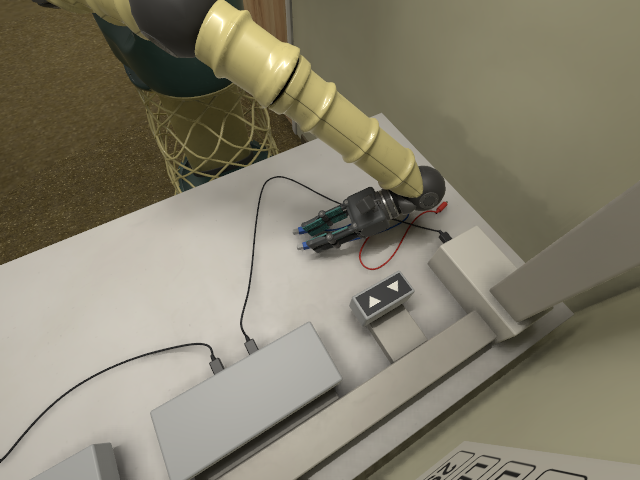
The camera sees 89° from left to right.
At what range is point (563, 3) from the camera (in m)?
0.561

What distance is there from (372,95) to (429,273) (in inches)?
29.19

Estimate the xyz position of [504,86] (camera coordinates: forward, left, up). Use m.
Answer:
(0.717, -0.406, 0.338)

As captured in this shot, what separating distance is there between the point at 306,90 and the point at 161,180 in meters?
1.594

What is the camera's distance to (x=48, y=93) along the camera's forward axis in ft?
6.921

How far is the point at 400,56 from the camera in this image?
0.953m

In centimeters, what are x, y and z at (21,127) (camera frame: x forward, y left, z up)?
(195.8, 179.3, 67.6)

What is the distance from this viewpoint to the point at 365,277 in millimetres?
691

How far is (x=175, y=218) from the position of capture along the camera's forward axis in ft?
2.452

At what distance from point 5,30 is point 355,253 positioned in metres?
3.362

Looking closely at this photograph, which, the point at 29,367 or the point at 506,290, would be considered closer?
the point at 506,290

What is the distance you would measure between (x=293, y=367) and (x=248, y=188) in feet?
1.462

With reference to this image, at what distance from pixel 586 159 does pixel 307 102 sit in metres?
0.567

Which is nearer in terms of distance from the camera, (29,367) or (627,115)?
(627,115)

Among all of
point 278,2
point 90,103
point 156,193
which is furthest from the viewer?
point 90,103

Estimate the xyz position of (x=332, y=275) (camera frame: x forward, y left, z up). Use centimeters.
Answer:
(69.1, -2.6, -7.5)

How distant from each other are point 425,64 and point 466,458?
896 millimetres

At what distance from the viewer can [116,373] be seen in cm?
58.7

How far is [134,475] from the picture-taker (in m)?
0.516

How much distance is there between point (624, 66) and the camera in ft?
1.730

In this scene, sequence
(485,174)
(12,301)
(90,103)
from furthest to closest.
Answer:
(90,103), (485,174), (12,301)

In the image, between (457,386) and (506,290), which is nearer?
(506,290)

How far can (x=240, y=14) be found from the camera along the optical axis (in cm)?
41.4
